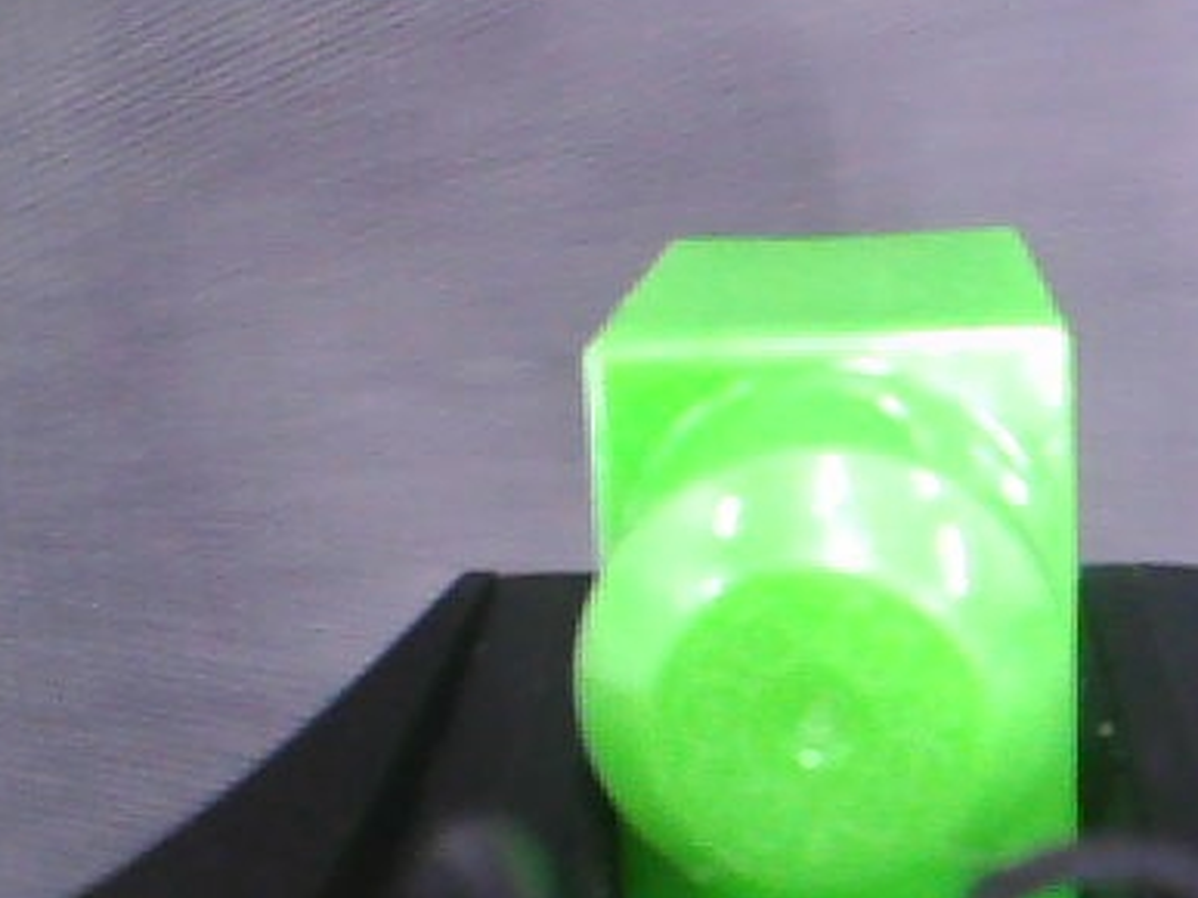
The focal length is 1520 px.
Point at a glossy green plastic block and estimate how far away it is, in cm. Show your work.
Location: (831, 633)
Edges: (580, 639), (1072, 639)
Size in pixels = 1072 - 580 = 492 px
Real size ≈ 2.9 cm
Distance from the camera = focal length × real size / size in pixels = 1520 × 2.9 / 492 = 9.0 cm
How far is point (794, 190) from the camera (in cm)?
18.8
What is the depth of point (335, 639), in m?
0.188
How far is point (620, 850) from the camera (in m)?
0.094
